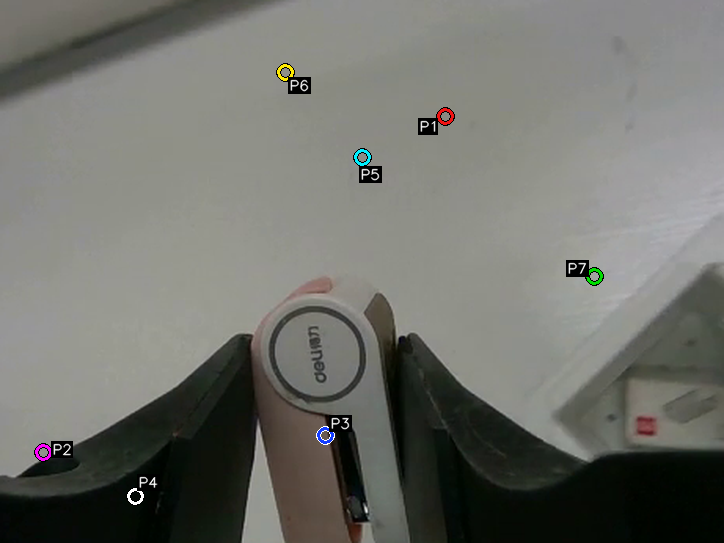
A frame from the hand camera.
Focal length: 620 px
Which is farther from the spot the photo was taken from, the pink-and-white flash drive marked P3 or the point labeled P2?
point labeled P2

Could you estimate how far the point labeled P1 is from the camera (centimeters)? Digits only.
39.8

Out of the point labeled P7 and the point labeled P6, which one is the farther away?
point labeled P6

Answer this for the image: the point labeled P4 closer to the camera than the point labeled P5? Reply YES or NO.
YES

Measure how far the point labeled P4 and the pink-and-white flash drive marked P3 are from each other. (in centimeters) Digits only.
7.0

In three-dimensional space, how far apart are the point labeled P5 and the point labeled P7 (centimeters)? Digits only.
16.8

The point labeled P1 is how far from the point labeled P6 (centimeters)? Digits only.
13.6

